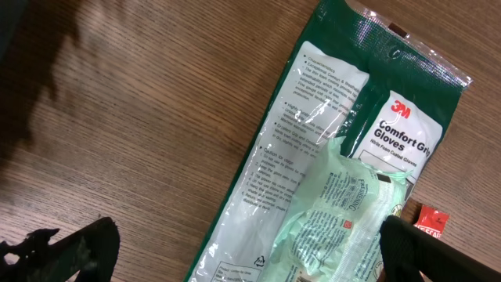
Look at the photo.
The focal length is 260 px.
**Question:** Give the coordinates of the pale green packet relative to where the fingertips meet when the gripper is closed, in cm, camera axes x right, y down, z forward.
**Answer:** (5.9, -0.2, 5.5)

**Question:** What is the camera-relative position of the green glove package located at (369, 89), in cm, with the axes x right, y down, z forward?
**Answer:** (8.4, -3.7, 18.0)

